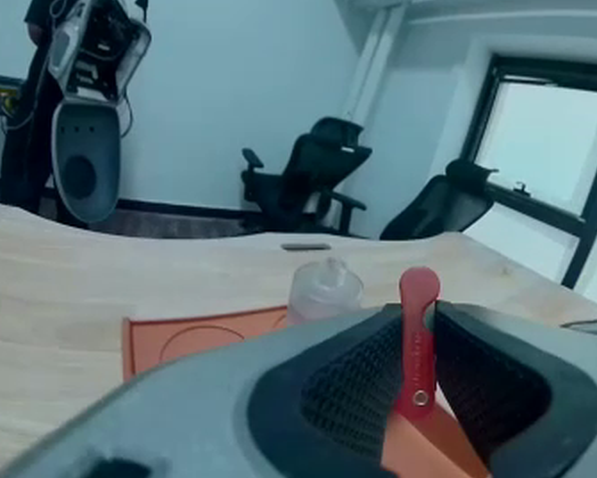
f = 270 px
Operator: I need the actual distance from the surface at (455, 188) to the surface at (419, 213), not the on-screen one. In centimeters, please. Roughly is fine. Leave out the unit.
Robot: 23
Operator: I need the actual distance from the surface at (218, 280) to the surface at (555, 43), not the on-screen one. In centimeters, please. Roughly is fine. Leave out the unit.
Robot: 166
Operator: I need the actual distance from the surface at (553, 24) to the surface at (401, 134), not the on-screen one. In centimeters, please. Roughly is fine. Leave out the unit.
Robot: 114
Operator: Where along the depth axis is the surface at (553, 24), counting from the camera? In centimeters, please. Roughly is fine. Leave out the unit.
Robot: 60
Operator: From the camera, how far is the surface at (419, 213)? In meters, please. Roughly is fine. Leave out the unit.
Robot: 1.30
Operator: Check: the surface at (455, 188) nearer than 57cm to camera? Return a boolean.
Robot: false
